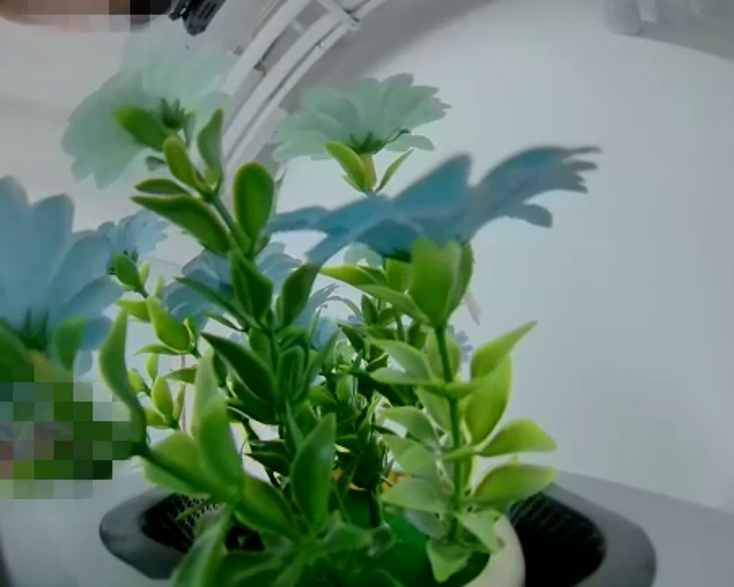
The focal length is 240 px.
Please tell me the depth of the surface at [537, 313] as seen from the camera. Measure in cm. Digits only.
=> 36.4
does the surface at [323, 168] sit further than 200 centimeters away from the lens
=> no
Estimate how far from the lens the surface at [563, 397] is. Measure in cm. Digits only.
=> 29.3
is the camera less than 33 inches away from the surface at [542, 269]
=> yes
